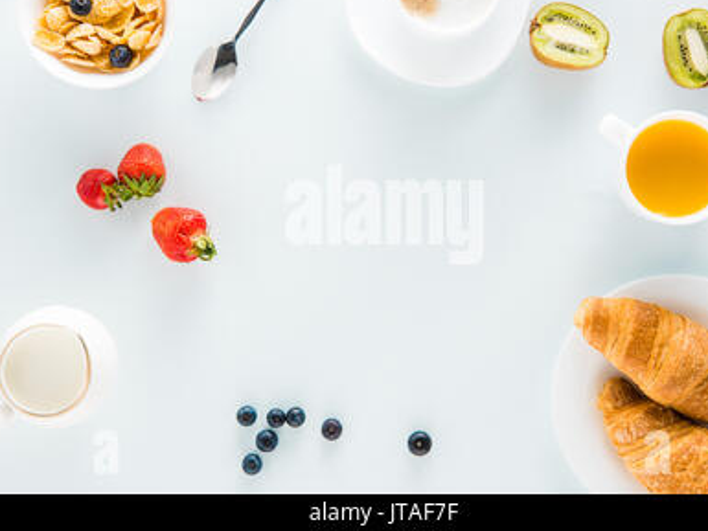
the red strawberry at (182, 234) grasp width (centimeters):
4
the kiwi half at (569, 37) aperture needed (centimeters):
5
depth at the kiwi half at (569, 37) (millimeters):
859
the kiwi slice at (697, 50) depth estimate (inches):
34
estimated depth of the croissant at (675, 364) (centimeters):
82
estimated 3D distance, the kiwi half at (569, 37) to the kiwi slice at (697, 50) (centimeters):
10
